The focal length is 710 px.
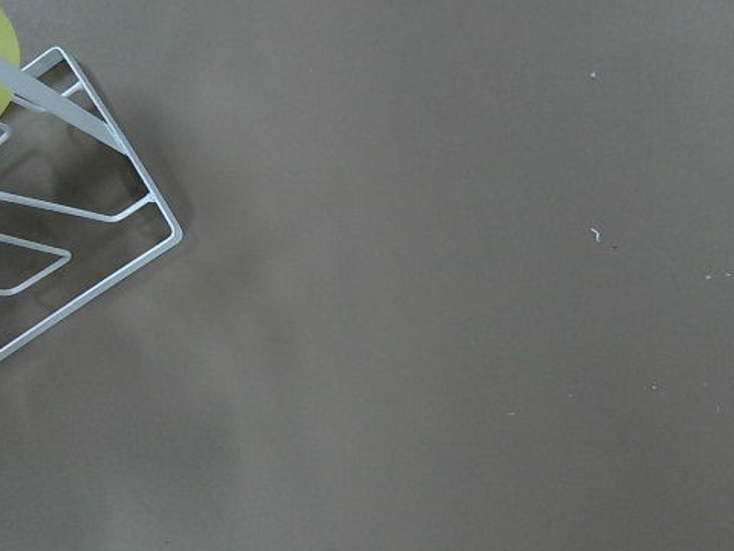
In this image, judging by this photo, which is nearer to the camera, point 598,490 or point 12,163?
point 598,490

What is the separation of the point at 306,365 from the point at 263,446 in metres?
0.050

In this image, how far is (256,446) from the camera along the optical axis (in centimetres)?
38.7

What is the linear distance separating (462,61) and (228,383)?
0.717 ft

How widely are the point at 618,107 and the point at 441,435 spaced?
0.199 m

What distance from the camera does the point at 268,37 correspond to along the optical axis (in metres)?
0.400

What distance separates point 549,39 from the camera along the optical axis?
390 mm

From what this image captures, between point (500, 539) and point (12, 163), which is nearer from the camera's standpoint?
point (500, 539)

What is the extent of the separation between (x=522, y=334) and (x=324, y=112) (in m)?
0.162

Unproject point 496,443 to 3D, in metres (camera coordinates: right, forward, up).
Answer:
(0.068, 0.379, -0.088)

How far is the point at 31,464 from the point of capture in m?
0.394

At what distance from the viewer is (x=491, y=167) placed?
1.273ft

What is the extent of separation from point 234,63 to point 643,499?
322 millimetres

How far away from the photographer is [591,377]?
37.8 centimetres

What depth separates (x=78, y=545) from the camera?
0.389 m

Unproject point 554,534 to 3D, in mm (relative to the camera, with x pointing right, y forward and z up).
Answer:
(97, 375, -135)

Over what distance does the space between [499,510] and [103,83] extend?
1.062 feet

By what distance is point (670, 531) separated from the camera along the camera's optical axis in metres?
0.371

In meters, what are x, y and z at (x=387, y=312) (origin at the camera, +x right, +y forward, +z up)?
(0.011, 0.387, -0.020)

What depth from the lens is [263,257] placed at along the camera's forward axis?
1.289 feet
